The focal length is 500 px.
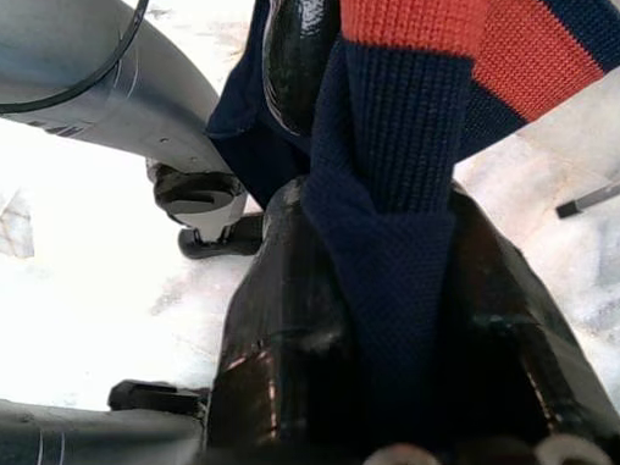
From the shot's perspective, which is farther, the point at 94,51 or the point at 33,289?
the point at 33,289

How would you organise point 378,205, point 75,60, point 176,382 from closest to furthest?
point 378,205, point 75,60, point 176,382

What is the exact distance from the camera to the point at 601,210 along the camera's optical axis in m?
0.823

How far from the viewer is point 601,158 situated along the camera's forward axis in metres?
0.845

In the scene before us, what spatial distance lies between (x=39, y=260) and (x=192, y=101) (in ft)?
1.939

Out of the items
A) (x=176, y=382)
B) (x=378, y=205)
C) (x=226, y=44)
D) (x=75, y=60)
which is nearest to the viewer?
(x=378, y=205)

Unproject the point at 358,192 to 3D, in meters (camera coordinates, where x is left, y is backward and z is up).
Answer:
(-0.006, -0.060, 0.005)

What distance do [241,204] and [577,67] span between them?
18.65 inches

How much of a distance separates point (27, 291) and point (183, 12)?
1.882 feet

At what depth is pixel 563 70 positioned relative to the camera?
0.080 metres

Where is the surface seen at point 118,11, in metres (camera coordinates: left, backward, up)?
(0.115, -0.297, 0.134)

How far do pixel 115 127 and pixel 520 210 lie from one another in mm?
701

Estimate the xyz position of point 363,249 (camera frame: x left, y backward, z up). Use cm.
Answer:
(-0.6, -5.8, -0.2)

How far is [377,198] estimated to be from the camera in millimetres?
62

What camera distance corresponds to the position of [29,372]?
76.8 cm

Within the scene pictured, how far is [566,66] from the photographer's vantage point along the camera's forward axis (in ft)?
0.260

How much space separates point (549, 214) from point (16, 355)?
0.892m

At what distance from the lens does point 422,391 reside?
0.060 m

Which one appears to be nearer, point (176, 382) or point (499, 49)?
point (499, 49)

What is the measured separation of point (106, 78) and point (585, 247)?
2.581ft

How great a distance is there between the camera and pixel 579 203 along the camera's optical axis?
79.1 centimetres

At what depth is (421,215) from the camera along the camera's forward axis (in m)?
0.060
